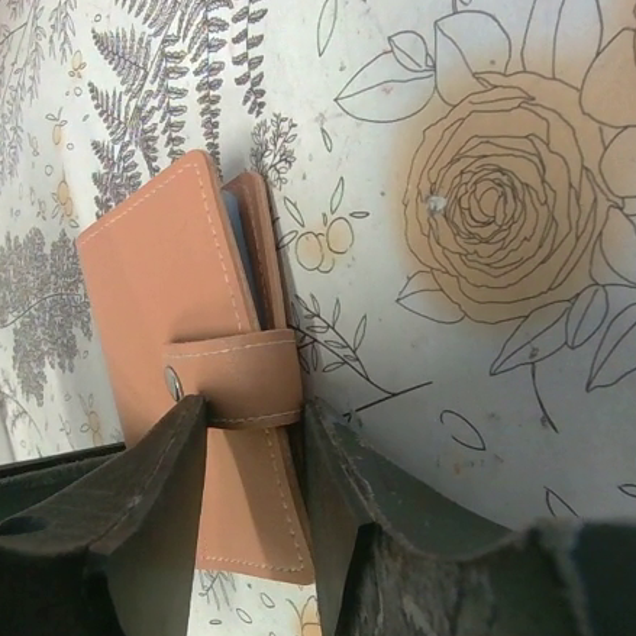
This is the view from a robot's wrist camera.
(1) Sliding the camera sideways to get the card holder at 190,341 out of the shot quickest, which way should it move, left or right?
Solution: right
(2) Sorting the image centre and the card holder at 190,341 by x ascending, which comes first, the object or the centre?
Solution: the object
